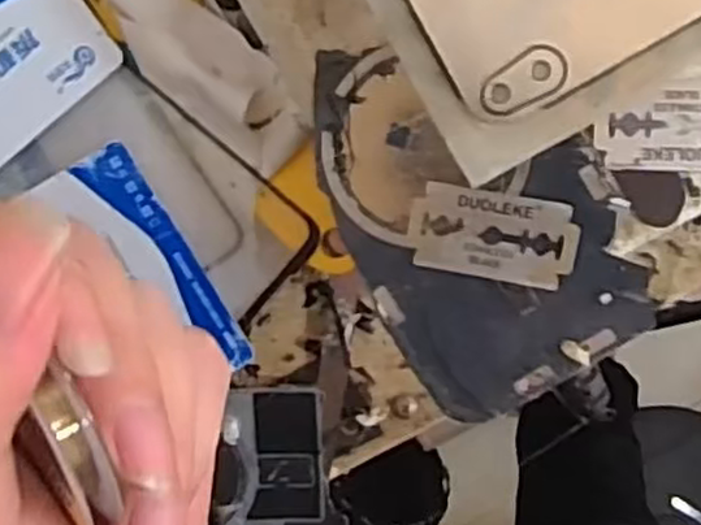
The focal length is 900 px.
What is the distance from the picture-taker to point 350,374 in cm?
31.8

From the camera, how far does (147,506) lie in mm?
172

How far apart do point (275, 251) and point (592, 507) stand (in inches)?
30.76

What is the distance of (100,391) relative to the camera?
0.511 feet

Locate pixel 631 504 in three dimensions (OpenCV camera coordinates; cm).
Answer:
(31.1, 26.9, 99.9)

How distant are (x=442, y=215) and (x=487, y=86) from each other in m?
0.062

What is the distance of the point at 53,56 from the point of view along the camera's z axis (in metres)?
0.286

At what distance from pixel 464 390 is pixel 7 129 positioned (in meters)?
0.169

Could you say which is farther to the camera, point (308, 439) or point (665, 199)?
point (308, 439)

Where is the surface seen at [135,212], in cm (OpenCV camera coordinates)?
(-7.0, -1.6, 29.3)

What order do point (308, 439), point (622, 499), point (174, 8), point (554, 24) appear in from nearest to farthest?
point (554, 24) → point (174, 8) → point (308, 439) → point (622, 499)

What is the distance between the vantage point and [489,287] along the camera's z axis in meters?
0.234

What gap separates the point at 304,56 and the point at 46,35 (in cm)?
10.3

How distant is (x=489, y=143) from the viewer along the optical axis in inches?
6.94

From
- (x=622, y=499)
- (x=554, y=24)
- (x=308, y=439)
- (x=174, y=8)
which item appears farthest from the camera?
(x=622, y=499)

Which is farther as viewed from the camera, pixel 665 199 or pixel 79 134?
pixel 79 134

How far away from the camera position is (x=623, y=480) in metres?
0.997

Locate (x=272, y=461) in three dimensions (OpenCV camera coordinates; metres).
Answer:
(-0.028, 0.072, 0.325)

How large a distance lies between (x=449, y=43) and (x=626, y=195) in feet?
0.257

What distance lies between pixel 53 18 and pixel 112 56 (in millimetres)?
22

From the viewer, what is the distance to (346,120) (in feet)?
0.757

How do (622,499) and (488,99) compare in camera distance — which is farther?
(622,499)

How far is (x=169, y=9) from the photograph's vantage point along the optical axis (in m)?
0.280
